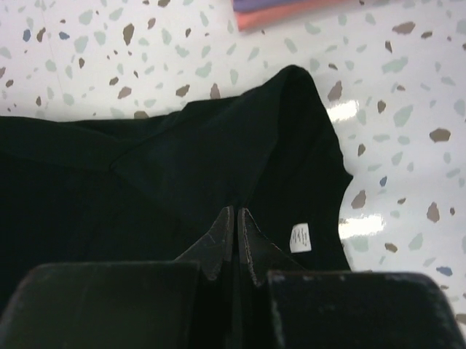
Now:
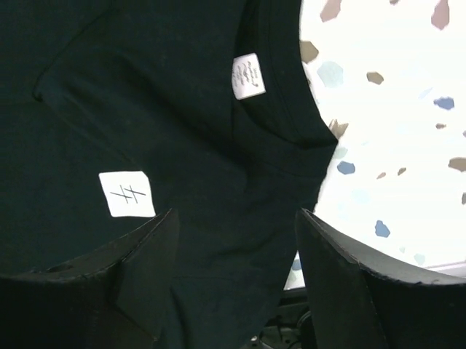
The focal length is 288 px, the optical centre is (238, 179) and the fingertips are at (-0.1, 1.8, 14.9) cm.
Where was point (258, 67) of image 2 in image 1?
[307, 232]
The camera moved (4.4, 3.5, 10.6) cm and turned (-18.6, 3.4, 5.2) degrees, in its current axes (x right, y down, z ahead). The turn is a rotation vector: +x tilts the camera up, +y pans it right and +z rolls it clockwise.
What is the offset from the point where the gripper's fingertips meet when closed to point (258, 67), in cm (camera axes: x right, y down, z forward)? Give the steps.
In image 1: (307, 232)
Lens distortion: small
With the camera's turn undone = (307, 232) rotated by (18.6, -3.4, -5.2) degrees = (289, 132)
Disparity in y = 132 - 67 = 65 px
Pixels from centre = 132 - 179 = -47 px
Depth = (focal length × move down - pixels from centre × move ahead) / disparity = (288 × 3.5 - (-47) × 10.6) / 65 = (1008 - (-498.2)) / 65 = 1506.2 / 65 = 23.2 cm
Right of the camera = (x - centre x) × depth / focal length = (258 - 238) × 23.2 / 288 = 1.6 cm
Down from the camera = (y - centre y) × depth / focal length = (67 - 179) × 23.2 / 288 = -9.0 cm
From the fingertips = (right, down, depth) - fingertips = (1.6, -9.0, 23.2) - (-0.1, 1.8, 14.9) = (1.7, -10.8, 8.3) cm
Between the fingers? no
